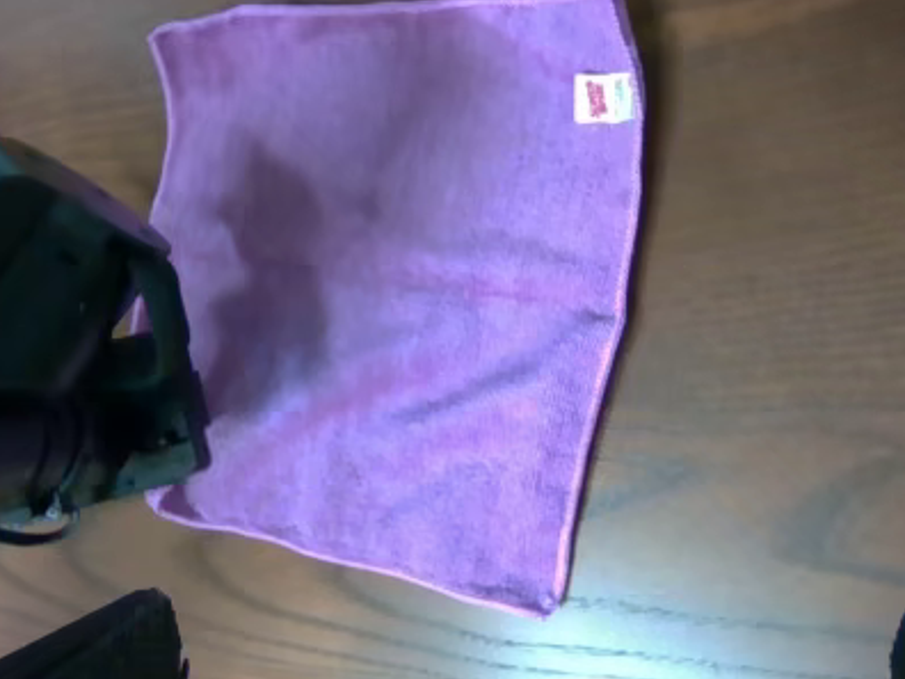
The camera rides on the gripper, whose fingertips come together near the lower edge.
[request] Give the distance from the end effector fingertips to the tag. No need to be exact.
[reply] Approx. 29 centimetres
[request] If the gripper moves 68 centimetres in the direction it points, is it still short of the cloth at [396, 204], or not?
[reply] Nope
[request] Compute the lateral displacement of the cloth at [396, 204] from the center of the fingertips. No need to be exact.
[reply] Left 7 centimetres
